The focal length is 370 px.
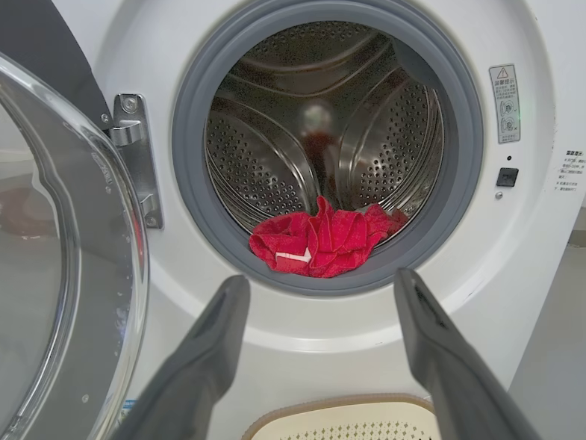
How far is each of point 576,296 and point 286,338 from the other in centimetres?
89.2

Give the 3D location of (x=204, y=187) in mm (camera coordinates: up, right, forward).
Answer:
(32, -87, 377)

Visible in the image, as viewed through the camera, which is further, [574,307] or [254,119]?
[574,307]

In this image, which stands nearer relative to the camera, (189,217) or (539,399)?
(189,217)

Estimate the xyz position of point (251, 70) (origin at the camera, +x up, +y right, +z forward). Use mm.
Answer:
(242, -67, 603)

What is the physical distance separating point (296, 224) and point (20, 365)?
0.311 m

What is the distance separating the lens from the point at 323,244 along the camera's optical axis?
45.6cm

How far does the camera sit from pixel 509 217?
0.390 m

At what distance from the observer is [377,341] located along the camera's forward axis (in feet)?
1.472

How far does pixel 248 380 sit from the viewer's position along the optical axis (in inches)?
18.41

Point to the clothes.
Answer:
(321, 244)

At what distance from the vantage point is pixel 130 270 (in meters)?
0.240

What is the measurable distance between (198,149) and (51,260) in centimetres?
15.5

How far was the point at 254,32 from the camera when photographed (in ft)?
1.025

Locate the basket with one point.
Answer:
[340, 433]

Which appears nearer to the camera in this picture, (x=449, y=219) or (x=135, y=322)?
(x=135, y=322)

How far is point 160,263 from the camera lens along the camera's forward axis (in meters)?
0.411

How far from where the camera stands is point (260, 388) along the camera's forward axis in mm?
473

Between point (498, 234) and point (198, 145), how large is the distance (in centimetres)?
33.8
